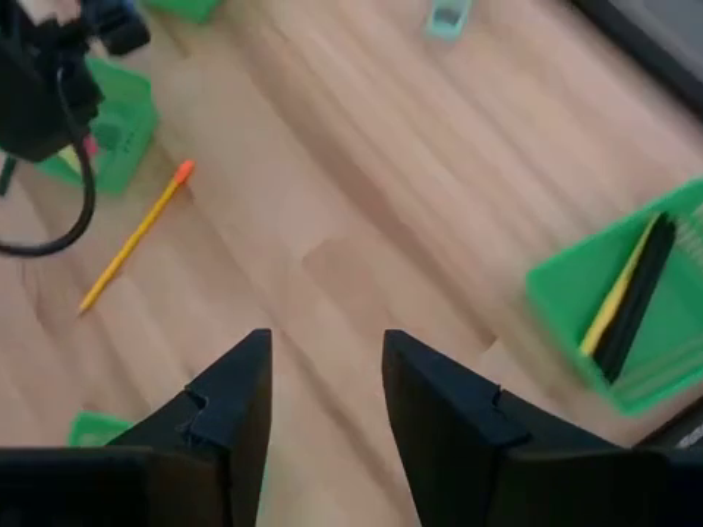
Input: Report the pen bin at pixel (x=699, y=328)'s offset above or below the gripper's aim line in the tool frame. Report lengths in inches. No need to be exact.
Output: down by 5in
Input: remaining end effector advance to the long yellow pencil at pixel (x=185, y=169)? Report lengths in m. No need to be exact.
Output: 0.36m
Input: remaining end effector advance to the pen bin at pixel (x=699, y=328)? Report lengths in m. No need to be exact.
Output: 0.23m
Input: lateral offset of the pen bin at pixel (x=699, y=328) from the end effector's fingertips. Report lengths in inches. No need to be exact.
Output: right by 12in
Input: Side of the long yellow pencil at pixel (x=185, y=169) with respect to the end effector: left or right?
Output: left
